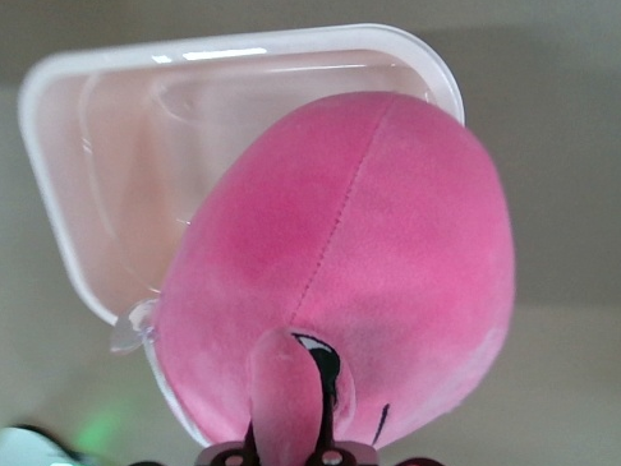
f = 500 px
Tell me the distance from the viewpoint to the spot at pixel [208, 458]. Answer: 12.1 cm, roughly.
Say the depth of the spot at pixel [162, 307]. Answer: The camera is 17.7 cm from the spot at pixel [162, 307].
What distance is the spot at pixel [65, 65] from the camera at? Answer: Roughly 36.2 cm from the viewpoint.
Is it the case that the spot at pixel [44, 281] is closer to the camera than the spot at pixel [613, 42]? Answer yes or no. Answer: no
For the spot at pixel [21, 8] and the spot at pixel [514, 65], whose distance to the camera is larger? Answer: The farther one is the spot at pixel [21, 8].
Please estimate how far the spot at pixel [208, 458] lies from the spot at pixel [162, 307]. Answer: Approximately 6.9 cm.
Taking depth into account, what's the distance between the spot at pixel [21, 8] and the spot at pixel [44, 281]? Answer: That's roughly 33.9 cm.
